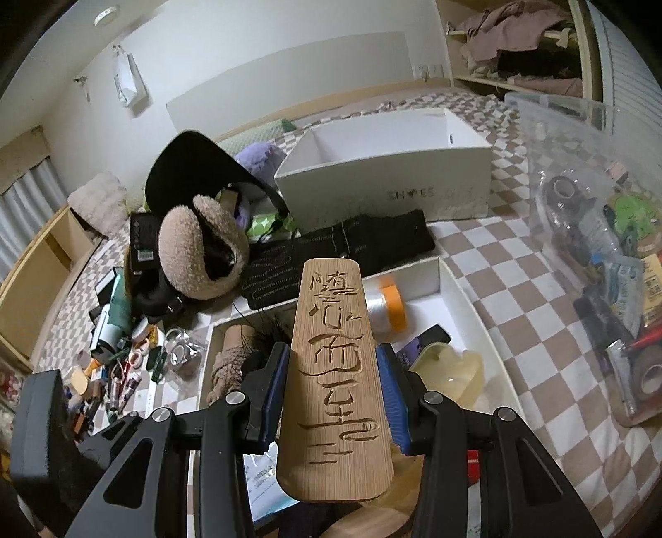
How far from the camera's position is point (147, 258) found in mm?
344

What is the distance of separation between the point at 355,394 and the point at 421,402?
3.0 cm

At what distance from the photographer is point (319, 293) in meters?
0.150

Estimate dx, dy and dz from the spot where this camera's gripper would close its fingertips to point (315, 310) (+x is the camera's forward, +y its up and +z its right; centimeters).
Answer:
(1.1, 2.3, -1.1)

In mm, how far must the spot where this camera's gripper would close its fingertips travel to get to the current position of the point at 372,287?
136

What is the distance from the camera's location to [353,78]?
88.8 cm

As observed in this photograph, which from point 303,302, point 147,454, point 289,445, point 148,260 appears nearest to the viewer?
point 147,454

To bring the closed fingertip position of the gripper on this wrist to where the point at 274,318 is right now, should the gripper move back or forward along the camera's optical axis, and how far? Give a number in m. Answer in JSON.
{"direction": "forward", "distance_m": 0.141}

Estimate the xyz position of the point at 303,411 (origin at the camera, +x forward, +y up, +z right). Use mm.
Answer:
(91, -49, -12)

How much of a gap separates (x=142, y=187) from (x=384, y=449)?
1.389 metres

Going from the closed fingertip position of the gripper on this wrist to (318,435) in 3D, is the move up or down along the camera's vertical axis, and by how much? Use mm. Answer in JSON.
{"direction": "down", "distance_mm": 20}

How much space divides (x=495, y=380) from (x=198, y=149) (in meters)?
0.437

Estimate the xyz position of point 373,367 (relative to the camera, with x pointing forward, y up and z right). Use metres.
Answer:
(0.109, -0.037, 0.018)

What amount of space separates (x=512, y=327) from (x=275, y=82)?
3.975 feet

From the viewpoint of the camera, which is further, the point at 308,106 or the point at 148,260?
the point at 308,106

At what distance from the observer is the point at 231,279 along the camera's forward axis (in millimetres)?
357

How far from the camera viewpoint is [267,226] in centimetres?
39.9

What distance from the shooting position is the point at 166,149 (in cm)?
29.5

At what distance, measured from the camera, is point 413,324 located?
0.255 m

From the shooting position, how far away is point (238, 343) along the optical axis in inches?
9.62

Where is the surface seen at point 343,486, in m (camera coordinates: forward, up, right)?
(0.067, -0.068, 0.003)

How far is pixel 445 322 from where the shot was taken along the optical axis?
24.6cm

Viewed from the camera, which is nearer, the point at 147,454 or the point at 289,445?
the point at 147,454

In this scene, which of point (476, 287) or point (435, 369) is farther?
point (476, 287)

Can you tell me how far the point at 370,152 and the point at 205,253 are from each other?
39.9 centimetres

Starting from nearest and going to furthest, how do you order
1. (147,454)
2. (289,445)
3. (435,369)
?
(147,454), (289,445), (435,369)

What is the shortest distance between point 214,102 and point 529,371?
1.332 metres
